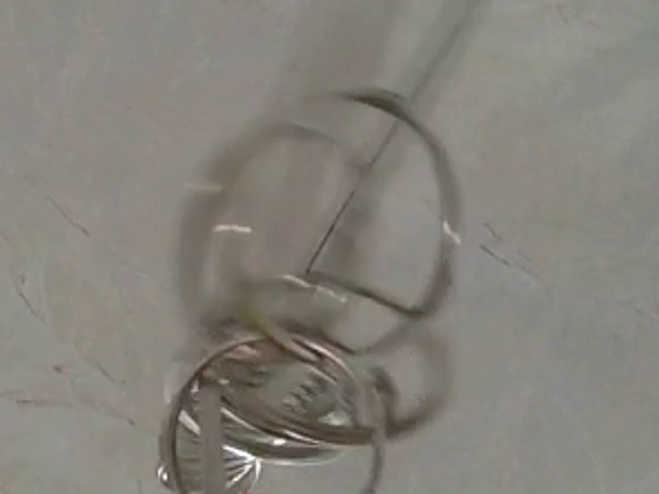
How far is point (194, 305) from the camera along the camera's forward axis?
0.705ft

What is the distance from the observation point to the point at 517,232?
222 millimetres

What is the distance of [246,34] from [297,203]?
48mm

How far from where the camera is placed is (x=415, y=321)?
0.22m

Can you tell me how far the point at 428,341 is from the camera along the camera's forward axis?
215mm

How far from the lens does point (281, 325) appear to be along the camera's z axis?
8.42 inches

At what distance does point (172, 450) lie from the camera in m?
0.20

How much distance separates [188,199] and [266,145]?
0.079 feet

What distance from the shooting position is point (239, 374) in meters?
0.21

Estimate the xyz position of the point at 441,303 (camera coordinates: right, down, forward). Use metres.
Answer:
(0.027, 0.014, 0.217)

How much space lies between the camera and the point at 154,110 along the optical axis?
0.23 metres

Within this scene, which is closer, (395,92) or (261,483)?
(261,483)

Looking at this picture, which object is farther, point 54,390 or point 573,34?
point 573,34

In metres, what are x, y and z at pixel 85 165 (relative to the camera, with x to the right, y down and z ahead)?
(-0.063, -0.021, 0.223)

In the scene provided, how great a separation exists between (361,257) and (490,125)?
0.05 m

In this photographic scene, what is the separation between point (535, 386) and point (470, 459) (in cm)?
2.3

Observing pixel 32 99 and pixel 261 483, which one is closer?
pixel 261 483

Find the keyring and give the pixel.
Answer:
(277, 406)
